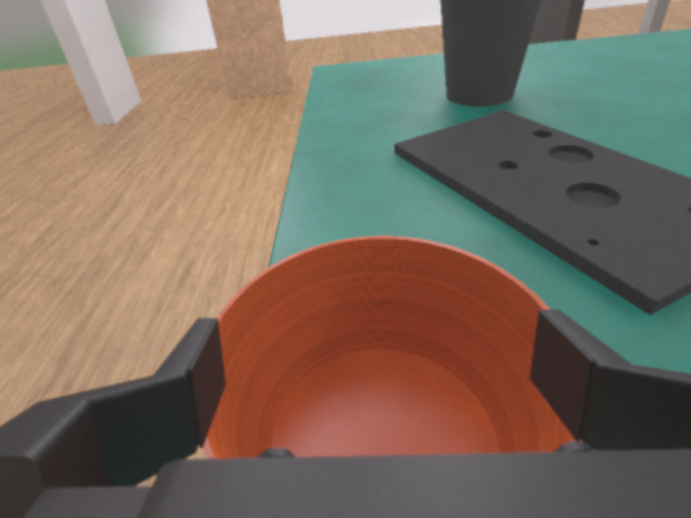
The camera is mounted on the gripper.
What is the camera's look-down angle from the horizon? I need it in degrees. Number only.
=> 39
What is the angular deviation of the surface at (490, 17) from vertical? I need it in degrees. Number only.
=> 7
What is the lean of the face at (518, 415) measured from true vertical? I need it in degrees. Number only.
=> 16
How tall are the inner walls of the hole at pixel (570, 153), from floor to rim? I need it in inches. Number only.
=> 0.2
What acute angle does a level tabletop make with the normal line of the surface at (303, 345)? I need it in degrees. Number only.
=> 16
